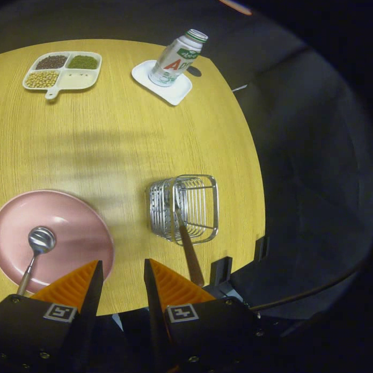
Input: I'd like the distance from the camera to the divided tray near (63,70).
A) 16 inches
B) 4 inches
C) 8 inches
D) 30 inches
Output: C
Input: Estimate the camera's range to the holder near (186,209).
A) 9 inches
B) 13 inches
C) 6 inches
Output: B
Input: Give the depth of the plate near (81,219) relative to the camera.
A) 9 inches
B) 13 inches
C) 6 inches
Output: A
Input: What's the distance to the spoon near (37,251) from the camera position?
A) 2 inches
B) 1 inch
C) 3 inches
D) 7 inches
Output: D
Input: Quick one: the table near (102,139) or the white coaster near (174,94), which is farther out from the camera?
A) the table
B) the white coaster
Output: B
